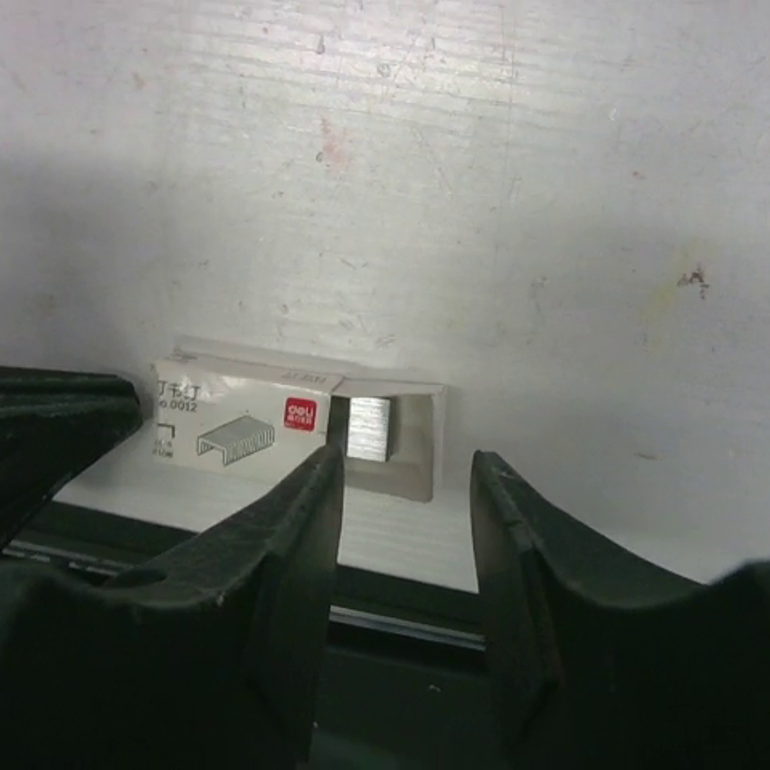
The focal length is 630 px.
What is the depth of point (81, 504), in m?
0.209
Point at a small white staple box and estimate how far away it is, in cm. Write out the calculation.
Location: (238, 409)
Edges: (155, 398), (441, 443)
Size in pixels = √((441 − 155)² + (443 − 398)²) = 290 px
Actual size ≈ 8.0 cm
Distance = focal length × actual size / size in pixels = 630 × 8.0 / 290 = 17.4 cm
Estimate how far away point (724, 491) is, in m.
0.176
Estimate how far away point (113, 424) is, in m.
0.180
